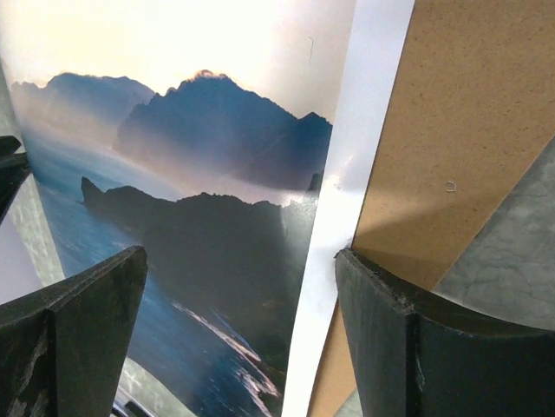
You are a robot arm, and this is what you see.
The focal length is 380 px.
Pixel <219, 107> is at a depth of 0.16 metres.
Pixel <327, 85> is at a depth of 0.12 metres.
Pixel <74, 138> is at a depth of 0.25 metres.
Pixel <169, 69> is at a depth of 0.17 metres.
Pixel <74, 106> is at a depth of 0.23 metres.
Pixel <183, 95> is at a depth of 0.17 metres.
